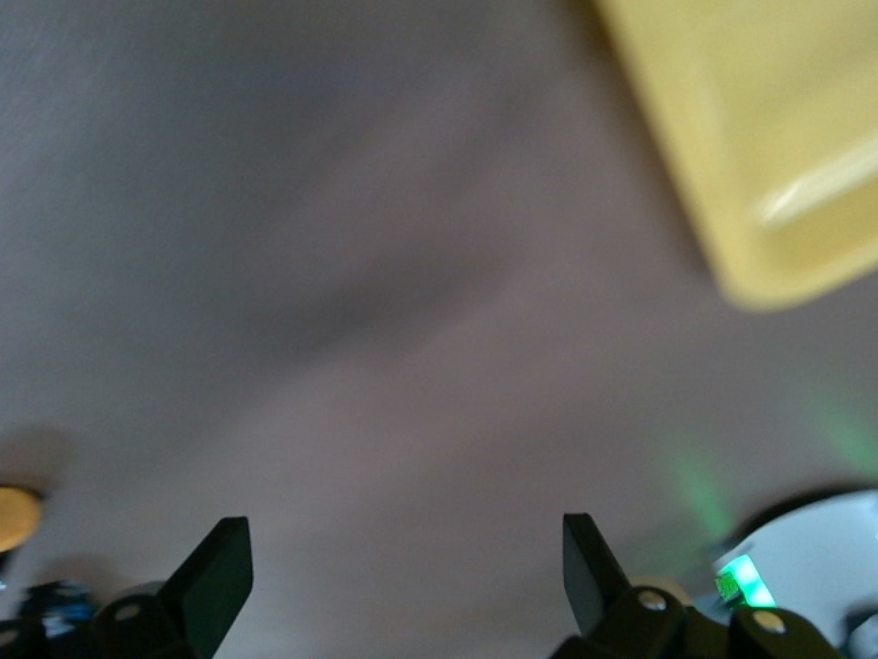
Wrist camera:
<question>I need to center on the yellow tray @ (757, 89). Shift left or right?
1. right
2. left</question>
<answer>1. right</answer>
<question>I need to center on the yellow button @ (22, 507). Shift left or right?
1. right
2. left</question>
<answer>2. left</answer>
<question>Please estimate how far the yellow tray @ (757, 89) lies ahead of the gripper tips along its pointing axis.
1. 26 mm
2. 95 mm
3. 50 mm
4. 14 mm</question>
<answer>3. 50 mm</answer>
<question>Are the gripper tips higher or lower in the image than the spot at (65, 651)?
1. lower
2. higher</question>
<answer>2. higher</answer>
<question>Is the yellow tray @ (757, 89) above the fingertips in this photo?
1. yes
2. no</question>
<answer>1. yes</answer>
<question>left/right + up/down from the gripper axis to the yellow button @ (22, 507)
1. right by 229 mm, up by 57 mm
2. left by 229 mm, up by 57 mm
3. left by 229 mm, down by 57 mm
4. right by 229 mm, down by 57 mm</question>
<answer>3. left by 229 mm, down by 57 mm</answer>
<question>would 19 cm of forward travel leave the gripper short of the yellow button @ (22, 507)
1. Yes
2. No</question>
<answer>2. No</answer>
